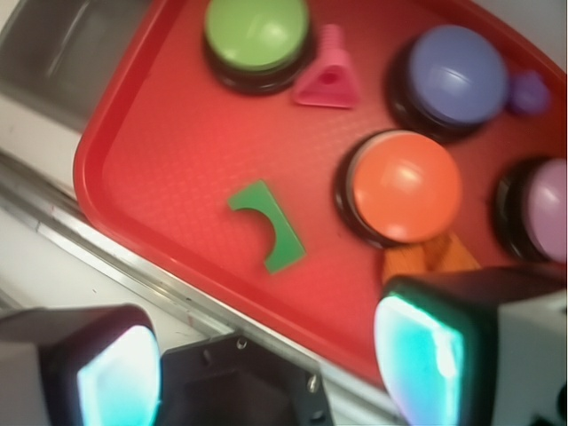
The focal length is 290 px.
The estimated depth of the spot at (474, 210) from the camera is 217 mm.
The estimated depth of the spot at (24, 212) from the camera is 236 mm.
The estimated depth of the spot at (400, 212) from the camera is 191 mm.
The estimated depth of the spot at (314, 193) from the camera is 223 mm.
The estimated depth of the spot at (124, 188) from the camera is 233 mm.
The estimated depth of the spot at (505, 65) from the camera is 217 mm.
